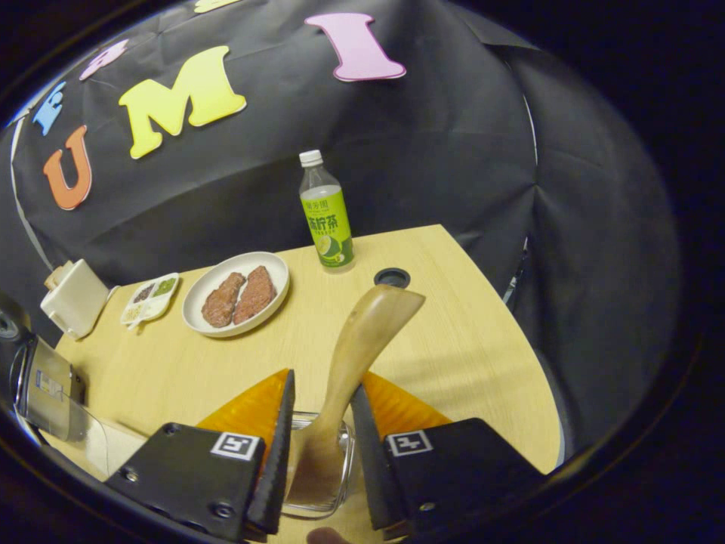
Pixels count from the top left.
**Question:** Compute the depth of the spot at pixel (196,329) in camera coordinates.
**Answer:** 27.8 centimeters

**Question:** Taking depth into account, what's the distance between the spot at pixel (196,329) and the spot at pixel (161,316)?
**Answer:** 16.5 centimeters

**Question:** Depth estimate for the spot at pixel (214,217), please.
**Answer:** 50.4 centimeters

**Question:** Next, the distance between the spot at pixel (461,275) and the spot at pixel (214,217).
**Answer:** 55.9 centimeters

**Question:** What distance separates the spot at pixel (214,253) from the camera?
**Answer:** 56.1 centimeters

